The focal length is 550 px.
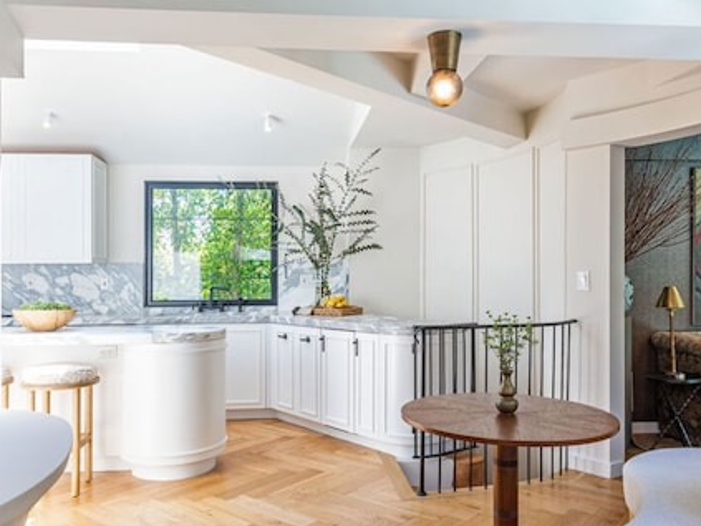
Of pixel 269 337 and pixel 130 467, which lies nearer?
pixel 130 467

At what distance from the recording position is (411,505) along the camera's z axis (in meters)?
2.87

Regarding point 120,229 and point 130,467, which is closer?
point 130,467

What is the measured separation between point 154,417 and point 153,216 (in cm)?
237

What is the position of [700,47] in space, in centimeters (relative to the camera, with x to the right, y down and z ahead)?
(146, -90, 235)

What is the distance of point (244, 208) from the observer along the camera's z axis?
515cm

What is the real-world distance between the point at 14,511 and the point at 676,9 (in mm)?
2722

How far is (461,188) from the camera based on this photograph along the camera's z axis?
459 cm

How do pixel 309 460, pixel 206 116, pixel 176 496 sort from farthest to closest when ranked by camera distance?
pixel 206 116 > pixel 309 460 > pixel 176 496

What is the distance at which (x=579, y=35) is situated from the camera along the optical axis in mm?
2170

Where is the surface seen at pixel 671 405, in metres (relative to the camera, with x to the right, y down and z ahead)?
(2.38, 1.06, 4.03)

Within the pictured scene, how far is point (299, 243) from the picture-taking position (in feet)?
15.8

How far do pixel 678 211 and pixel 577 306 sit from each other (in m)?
1.63

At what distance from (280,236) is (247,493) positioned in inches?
102

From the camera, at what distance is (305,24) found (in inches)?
80.1

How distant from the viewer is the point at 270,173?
17.0ft

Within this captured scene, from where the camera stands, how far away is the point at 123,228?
196 inches

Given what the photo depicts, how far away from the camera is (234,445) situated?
397cm

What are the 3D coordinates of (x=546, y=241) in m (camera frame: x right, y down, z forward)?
(1.36, -0.15, 3.84)

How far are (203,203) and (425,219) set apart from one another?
6.76 ft

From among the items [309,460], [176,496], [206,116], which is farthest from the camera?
[206,116]

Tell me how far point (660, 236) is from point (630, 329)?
96cm

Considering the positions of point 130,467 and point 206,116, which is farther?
point 206,116
